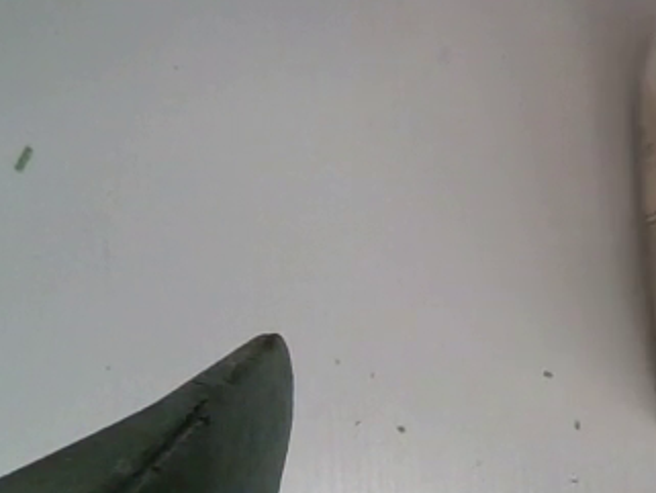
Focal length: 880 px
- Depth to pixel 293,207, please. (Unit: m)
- 0.323 m
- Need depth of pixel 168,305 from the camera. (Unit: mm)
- 306 mm
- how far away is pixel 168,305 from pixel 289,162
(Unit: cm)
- 6.5 cm
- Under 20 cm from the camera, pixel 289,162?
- No
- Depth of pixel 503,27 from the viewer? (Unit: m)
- 0.363 m
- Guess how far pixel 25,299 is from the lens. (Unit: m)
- 0.288 m
